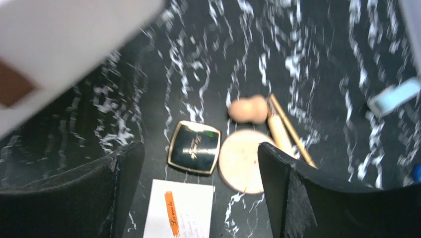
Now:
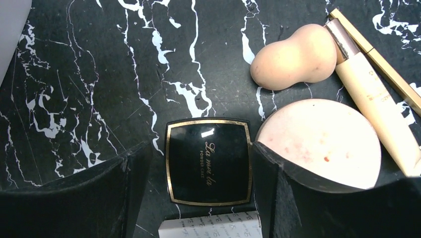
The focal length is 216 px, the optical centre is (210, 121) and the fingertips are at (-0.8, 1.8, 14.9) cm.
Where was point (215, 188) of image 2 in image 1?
[195, 161]
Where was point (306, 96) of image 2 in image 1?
[251, 129]
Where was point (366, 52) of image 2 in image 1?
[282, 118]
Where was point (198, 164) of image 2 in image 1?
[189, 145]
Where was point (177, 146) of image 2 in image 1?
[181, 132]
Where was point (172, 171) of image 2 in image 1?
[174, 145]
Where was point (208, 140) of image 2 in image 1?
[198, 134]
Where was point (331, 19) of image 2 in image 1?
[269, 97]
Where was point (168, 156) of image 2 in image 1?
[175, 137]
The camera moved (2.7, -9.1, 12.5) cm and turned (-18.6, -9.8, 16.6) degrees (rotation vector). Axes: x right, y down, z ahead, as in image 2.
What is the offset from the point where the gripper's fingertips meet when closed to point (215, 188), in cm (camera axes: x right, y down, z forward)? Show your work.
Same point in image 1: (195, 161)
Lens distortion: small
Corrected for the turn = (195, 161) rotated by (18.6, 9.8, -16.6) degrees = (234, 88)
Shift in y = 88 − 188 = -100 px
Pixels from centre = 88 − 121 = -33 px
Depth = (focal length × move down − pixels from centre × move ahead) / shift = (216 × (-9.1) − (-33) × 12.5) / (-100) = (-1965.6 − (-412.5)) / (-100) = -1553.1 / (-100) = 15.5 cm
Right of the camera = (x − centre x) × depth / focal length = (215 − 210) × 15.5 / 216 = 0.4 cm
Down from the camera = (y − centre y) × depth / focal length = (188 − 121) × 15.5 / 216 = 4.8 cm
From the fingertips = (right, down, depth) − fingertips = (0.4, 4.8, 15.5) − (-0.8, 1.8, 14.9) = (1.2, 3.0, 0.6) cm
Between the fingers? no
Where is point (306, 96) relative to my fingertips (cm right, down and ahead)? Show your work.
Same point in image 1: (251, 129)
Lens distortion: small
Corrected for the turn = (251, 129) rotated by (18.6, 9.8, -16.6) degrees = (284, 37)
Shift in y = 37 − 96 = -59 px
Pixels from centre = 37 − 121 = -84 px
Depth = (focal length × move down − pixels from centre × move ahead) / shift = (216 × (-9.1) − (-84) × 12.5) / (-59) = (-1965.6 − (-1050)) / (-59) = -915.6 / (-59) = 15.5 cm
Right of the camera = (x − centre x) × depth / focal length = (306 − 210) × 15.5 / 216 = 6.9 cm
Down from the camera = (y − centre y) × depth / focal length = (96 − 121) × 15.5 / 216 = -1.8 cm
From the fingertips = (right, down, depth) − fingertips = (6.9, -1.8, 15.5) − (-0.8, 1.8, 14.9) = (7.7, -3.6, 0.6) cm
Between the fingers? no
